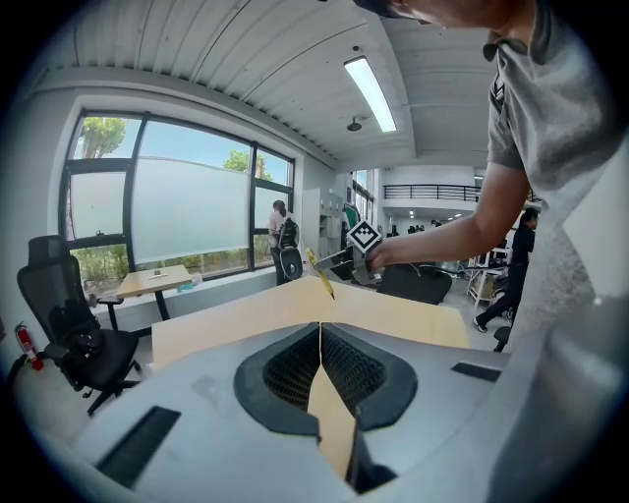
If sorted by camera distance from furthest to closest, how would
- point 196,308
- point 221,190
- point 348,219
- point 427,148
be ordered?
point 348,219 → point 427,148 → point 221,190 → point 196,308

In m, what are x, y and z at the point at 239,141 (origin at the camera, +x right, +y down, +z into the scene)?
(-1.180, -1.646, 1.764)

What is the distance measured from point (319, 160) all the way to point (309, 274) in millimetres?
2369

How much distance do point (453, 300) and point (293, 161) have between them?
3861 millimetres

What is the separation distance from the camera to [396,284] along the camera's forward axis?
0.955 metres

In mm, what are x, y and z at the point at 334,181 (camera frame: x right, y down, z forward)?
(377, -1786, 3498)

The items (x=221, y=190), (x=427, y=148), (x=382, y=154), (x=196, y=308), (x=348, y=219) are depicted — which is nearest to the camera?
(x=196, y=308)

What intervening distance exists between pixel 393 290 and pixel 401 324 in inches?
17.47

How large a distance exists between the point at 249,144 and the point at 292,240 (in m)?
1.657

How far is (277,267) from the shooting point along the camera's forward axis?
84.00 inches

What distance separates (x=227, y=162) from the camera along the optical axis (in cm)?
174.6

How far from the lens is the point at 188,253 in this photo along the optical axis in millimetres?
1543

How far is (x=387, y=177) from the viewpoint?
4.240 metres

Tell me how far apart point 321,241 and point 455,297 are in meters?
2.668

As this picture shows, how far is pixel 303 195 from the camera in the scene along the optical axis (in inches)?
102.75

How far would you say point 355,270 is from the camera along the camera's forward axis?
0.392 m

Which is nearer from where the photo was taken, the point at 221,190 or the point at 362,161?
the point at 221,190

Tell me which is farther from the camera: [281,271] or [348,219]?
[348,219]

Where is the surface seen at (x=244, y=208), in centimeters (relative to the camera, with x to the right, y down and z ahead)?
(-115.0, -68.3, 211.2)

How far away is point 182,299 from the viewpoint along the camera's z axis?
1.317 meters

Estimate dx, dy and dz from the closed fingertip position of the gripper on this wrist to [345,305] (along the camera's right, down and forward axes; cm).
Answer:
(12.3, 20.7, 61.5)

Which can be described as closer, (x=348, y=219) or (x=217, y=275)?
(x=217, y=275)

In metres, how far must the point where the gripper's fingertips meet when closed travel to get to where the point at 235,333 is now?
0.499

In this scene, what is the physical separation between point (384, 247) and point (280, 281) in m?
2.013

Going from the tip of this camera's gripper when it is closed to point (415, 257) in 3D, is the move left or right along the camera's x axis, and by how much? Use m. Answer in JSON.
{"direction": "right", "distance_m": 0.244}

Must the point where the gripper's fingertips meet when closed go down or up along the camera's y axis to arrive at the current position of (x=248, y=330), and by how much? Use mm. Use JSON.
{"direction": "down", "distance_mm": 222}

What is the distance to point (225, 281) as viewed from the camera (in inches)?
73.04
